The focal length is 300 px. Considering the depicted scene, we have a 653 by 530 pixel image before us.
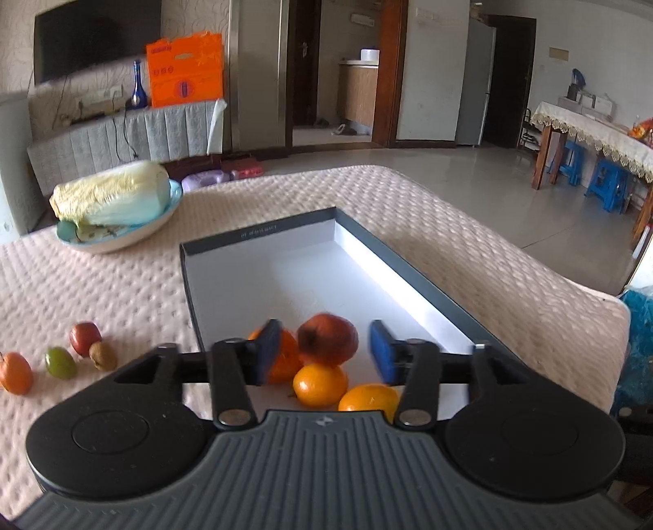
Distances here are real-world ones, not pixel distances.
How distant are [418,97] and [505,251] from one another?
2.56 meters

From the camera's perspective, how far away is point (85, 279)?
10.70 inches

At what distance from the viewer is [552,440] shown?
0.04 metres

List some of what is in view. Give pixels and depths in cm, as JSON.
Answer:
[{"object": "box", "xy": [407, 269], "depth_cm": 24.8}, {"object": "red fruit", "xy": [328, 339], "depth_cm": 13.5}]

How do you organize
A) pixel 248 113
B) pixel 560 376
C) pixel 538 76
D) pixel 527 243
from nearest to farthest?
1. pixel 560 376
2. pixel 527 243
3. pixel 248 113
4. pixel 538 76

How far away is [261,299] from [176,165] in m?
1.56

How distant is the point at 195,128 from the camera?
4.692 ft

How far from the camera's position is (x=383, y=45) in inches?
84.34

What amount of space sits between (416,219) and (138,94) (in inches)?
71.15

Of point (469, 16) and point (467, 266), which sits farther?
point (469, 16)

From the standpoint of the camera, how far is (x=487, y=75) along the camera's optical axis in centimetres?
255.3

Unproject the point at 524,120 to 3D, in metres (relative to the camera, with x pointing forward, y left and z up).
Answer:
(3.176, -2.677, 1.827)

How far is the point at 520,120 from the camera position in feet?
10.58

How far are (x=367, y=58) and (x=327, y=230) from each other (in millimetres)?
3094

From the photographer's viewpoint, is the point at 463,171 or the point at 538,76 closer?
the point at 463,171

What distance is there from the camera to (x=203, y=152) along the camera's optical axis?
1533mm

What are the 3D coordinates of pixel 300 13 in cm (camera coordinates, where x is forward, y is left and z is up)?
(252.3, 26.6, 262.0)

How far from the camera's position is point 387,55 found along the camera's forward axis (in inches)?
84.69
